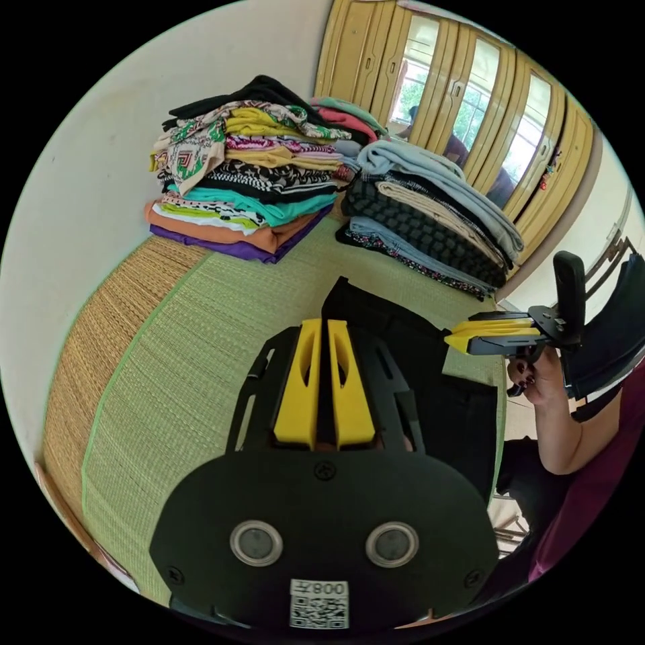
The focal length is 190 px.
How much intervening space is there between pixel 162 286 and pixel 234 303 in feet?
0.721

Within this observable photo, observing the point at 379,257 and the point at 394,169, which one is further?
the point at 379,257

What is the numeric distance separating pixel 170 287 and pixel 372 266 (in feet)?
1.680

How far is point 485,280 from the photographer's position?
1.318 ft

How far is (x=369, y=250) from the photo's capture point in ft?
1.641

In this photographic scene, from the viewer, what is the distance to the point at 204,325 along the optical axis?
13.01 inches

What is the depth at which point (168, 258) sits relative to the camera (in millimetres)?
397

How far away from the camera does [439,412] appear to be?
0.976 ft

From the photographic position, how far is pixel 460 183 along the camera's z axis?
0.266 metres

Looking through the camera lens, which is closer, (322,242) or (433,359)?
(433,359)

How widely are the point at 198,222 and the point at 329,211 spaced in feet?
1.359

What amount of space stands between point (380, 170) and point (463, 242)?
0.841 feet

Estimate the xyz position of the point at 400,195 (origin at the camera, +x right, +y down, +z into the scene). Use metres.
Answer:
(0.162, -0.291, 0.331)

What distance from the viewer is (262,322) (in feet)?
1.157

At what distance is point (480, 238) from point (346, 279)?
1.195 ft

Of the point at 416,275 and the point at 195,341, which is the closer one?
the point at 195,341

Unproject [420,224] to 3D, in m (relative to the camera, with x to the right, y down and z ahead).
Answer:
(0.215, -0.237, 0.361)

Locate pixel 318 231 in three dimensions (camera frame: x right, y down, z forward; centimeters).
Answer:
(-2.2, -28.8, 51.5)

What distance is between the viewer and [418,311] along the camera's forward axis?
413 mm

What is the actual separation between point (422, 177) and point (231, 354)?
0.518 meters

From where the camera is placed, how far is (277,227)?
1.208ft
